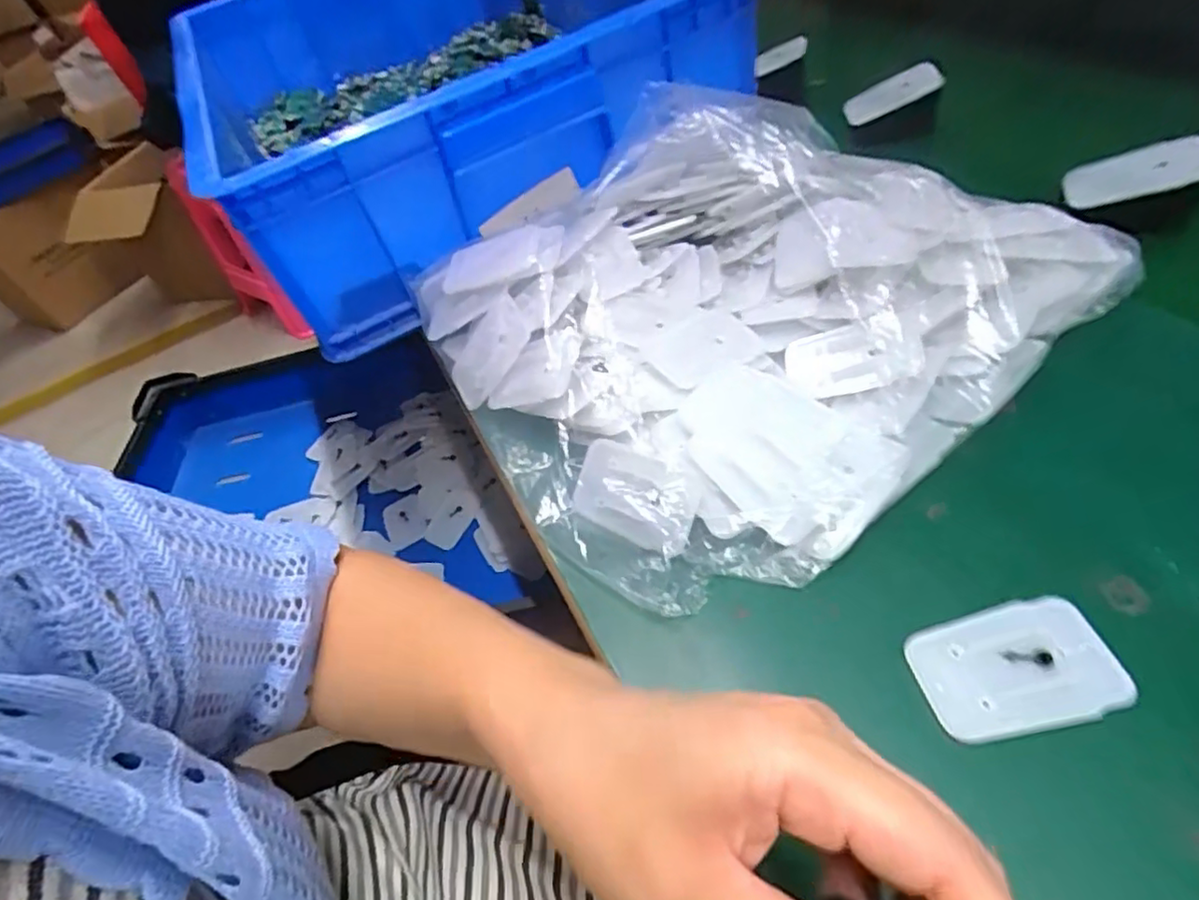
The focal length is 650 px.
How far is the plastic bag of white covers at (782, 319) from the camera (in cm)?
37.3
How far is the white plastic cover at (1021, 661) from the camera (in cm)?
24.8
